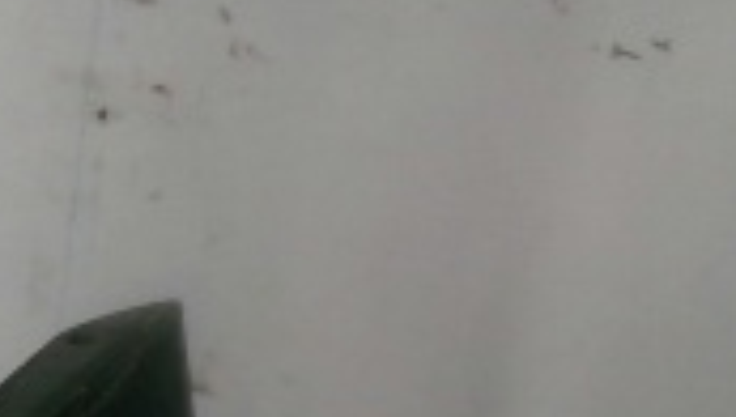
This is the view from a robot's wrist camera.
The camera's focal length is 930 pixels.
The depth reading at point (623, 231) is 23.8 cm.
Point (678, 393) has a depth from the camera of 23.7 cm.
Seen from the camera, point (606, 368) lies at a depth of 23.9 cm.
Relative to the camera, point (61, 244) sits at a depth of 25.8 cm.
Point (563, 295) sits 24.0 cm from the camera.
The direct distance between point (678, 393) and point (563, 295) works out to 4.1 cm.
